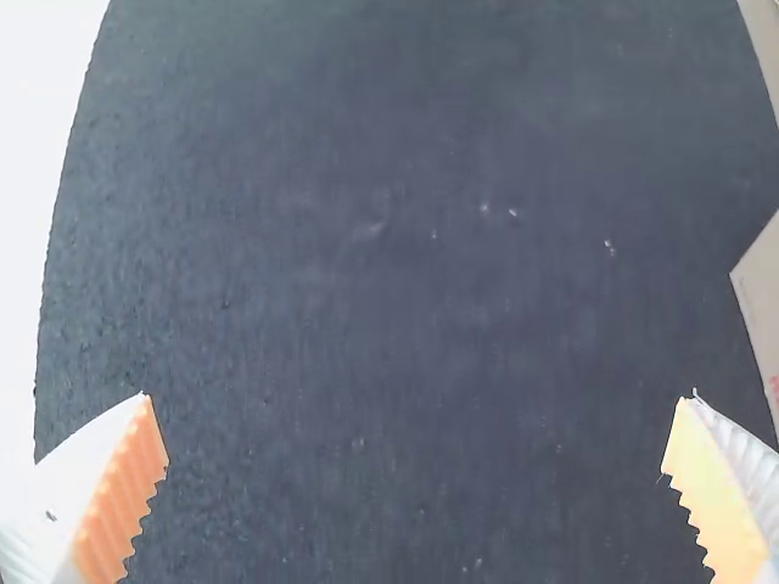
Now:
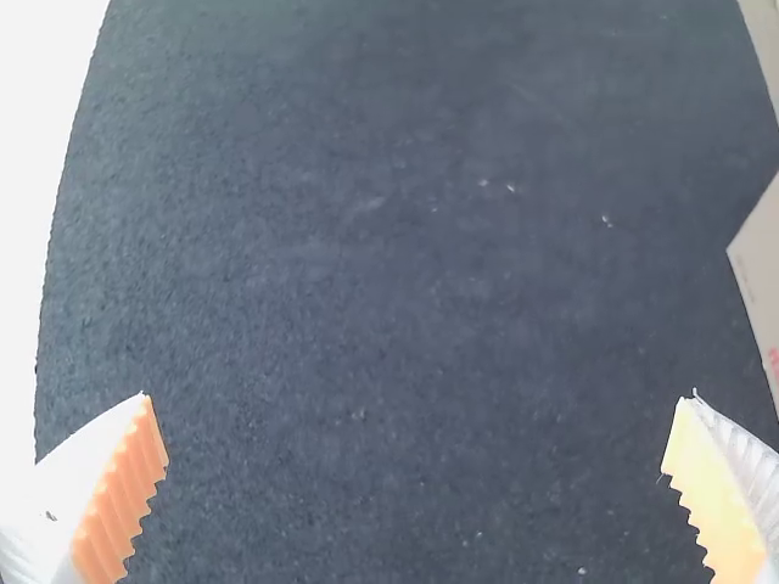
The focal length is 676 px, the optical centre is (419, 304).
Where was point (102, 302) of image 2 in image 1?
[100, 327]
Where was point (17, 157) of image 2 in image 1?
[12, 175]
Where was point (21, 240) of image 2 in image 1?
[17, 261]
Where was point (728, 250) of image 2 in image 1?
[731, 274]
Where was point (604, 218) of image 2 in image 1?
[606, 243]
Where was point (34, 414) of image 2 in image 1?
[34, 437]
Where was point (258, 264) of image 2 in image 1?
[257, 291]
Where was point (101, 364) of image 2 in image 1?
[100, 390]
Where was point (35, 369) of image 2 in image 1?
[34, 392]
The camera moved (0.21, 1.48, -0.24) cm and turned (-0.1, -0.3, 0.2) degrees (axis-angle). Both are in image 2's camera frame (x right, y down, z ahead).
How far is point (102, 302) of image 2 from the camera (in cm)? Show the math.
In image 1: (100, 327)
Lens distortion: too large to triangulate
Estimated depth ≈ 36.7 cm
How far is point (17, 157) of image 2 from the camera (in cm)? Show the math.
In image 1: (12, 175)
Lens distortion: too large to triangulate
Estimated depth ≈ 42.1 cm
